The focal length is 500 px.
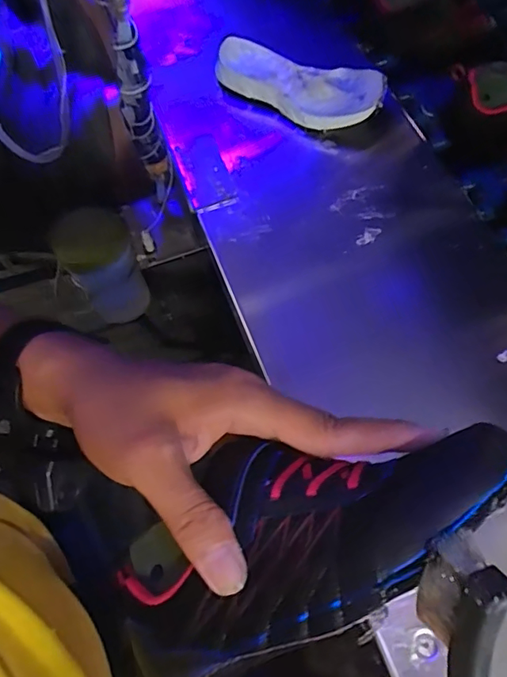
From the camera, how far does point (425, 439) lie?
21.4cm

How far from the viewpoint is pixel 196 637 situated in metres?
0.207

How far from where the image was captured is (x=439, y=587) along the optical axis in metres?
0.171

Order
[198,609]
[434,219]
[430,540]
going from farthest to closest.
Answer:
1. [434,219]
2. [198,609]
3. [430,540]

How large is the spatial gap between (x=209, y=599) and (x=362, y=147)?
43.9 centimetres

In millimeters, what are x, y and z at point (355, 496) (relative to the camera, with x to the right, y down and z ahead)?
(42, 64, 204)

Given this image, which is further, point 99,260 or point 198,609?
point 99,260

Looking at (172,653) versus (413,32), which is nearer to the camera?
(172,653)

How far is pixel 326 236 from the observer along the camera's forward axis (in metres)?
0.460

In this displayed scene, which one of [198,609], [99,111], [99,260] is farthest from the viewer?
[99,111]

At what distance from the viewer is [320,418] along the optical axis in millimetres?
224

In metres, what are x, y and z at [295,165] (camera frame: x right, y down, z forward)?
(0.040, -0.168, 0.479)

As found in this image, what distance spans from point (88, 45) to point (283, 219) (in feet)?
1.814

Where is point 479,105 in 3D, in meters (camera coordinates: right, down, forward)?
(0.221, -0.228, 0.478)

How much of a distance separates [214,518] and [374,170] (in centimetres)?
38.9

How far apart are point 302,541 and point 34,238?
24.66 inches

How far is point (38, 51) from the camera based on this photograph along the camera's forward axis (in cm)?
66.4

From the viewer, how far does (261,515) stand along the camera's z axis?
0.214 metres

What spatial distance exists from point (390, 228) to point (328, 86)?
0.537ft

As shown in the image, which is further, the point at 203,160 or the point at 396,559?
the point at 203,160

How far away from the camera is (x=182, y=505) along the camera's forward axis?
203 millimetres

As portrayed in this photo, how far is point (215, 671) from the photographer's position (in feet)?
0.663

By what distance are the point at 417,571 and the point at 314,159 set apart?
0.400 metres
